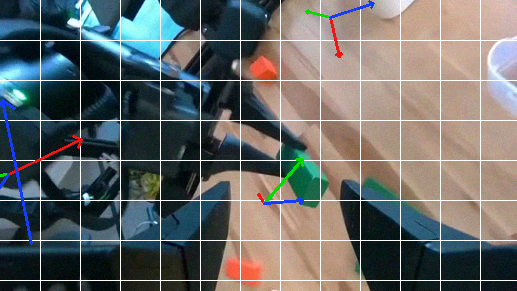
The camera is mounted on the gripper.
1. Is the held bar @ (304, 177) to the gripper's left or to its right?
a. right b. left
a
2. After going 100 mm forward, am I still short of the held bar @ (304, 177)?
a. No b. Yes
a
